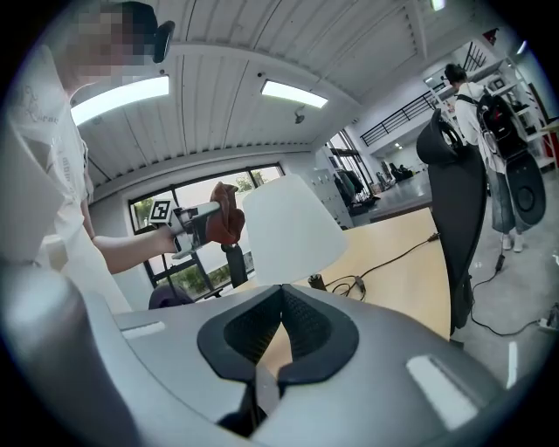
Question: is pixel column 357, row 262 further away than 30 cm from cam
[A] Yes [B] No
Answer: A

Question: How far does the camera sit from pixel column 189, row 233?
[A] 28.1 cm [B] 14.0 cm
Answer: A

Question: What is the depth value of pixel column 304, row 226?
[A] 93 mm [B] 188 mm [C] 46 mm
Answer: B

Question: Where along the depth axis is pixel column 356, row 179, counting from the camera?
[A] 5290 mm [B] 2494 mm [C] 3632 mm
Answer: C

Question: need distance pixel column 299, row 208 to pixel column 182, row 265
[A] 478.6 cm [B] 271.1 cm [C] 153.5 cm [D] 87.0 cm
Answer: B

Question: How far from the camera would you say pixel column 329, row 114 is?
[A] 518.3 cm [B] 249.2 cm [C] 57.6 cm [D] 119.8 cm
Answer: B

